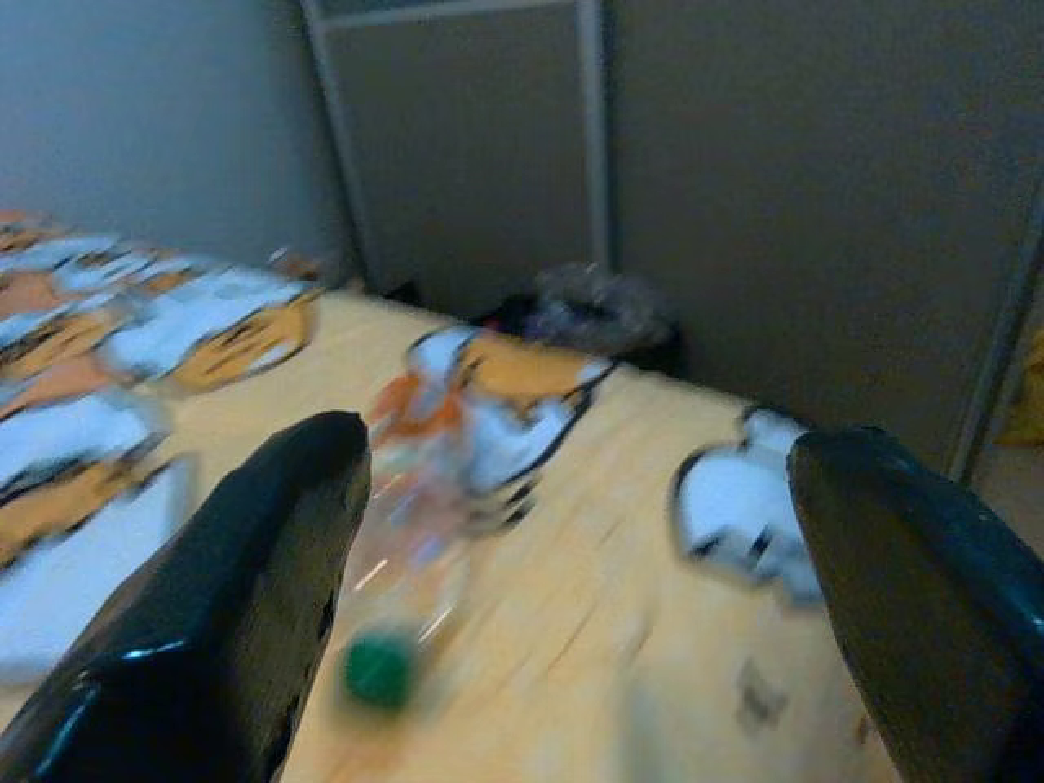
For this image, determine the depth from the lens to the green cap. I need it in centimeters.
About 22.9cm

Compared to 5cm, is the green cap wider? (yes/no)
No

